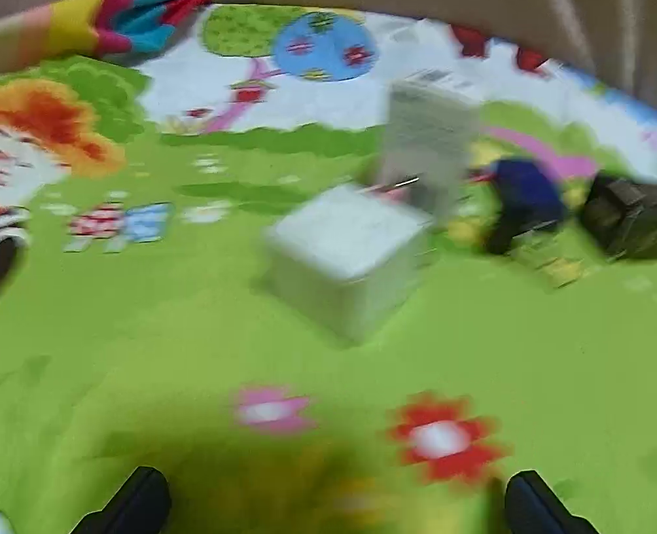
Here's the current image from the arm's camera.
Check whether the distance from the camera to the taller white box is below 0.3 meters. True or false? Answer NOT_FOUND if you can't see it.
true

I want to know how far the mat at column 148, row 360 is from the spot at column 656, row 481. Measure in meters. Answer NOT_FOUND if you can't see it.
roughly 0.200 meters

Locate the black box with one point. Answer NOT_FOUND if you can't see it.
column 635, row 219

